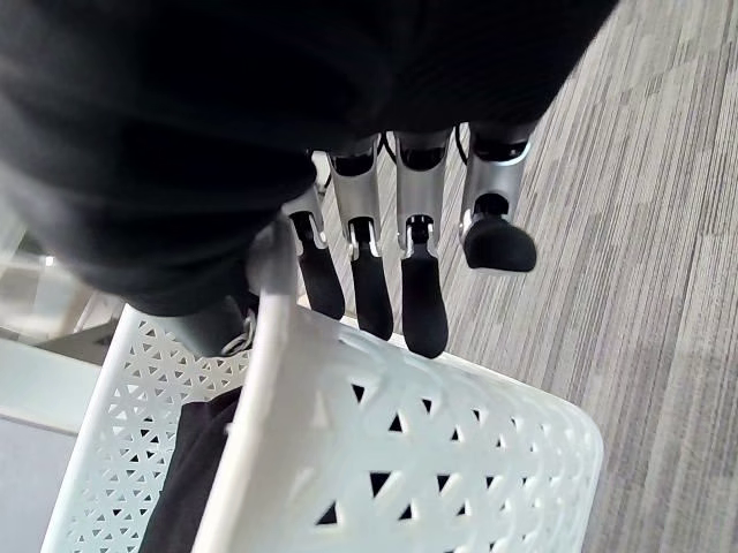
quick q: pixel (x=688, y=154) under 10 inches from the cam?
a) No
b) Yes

a) No

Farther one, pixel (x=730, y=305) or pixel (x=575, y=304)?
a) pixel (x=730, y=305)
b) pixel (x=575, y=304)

b) pixel (x=575, y=304)

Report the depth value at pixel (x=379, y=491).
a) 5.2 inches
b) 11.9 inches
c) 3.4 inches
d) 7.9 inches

c) 3.4 inches

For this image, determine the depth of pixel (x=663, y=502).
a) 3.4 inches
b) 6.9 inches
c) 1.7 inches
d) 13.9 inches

d) 13.9 inches

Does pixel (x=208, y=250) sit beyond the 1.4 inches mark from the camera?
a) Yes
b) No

a) Yes

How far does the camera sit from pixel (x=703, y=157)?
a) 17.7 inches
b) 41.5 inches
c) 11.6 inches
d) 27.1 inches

a) 17.7 inches

